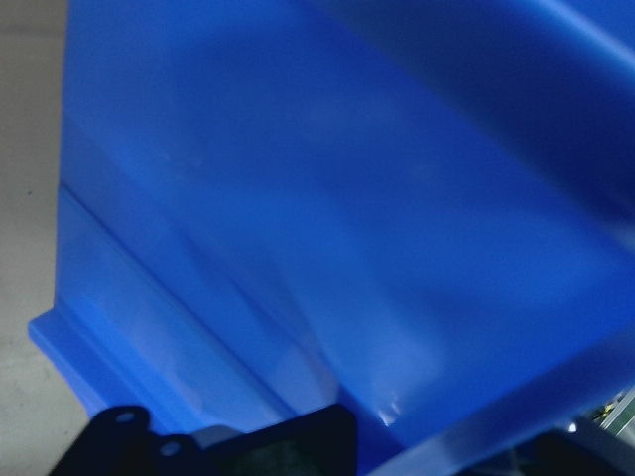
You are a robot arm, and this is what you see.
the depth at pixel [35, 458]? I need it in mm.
408

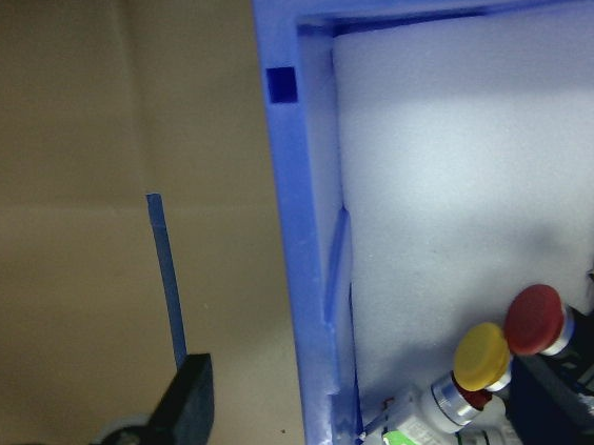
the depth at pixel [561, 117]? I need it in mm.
249

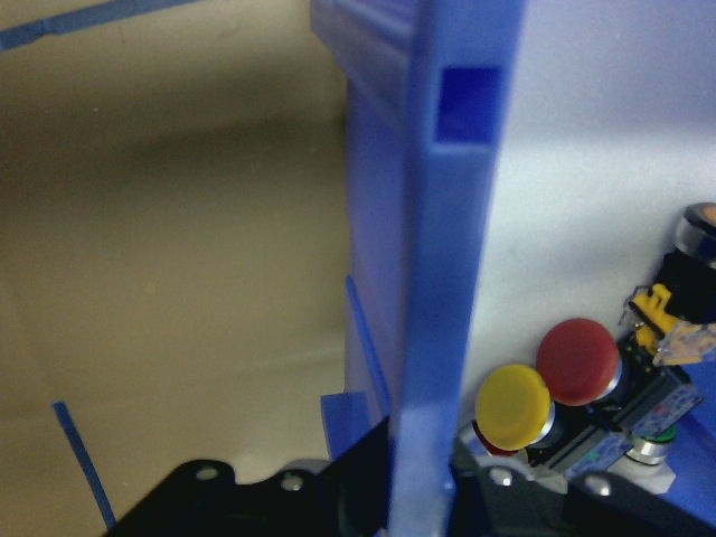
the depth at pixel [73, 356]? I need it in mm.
364

